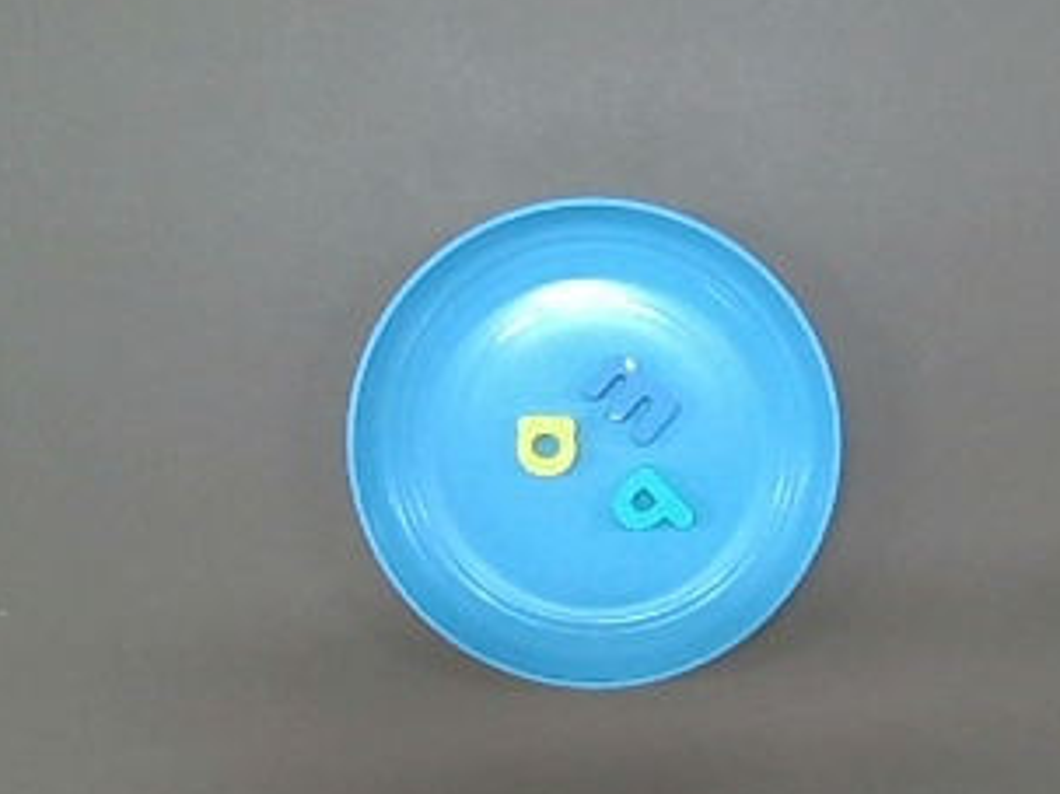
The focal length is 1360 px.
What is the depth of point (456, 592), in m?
0.56
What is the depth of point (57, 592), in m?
0.57
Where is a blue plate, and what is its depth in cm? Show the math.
Location: (592, 421)
Endpoints: (422, 270), (768, 616)
Span in the image = sqrt((768 - 422)**2 + (616 - 270)**2) = 489 px
Actual span ~ 19.6 cm
Depth = focal length * actual span / span in the image = 1360 * 19.6 / 489 = 54.5 cm
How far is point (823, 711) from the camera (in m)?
0.58
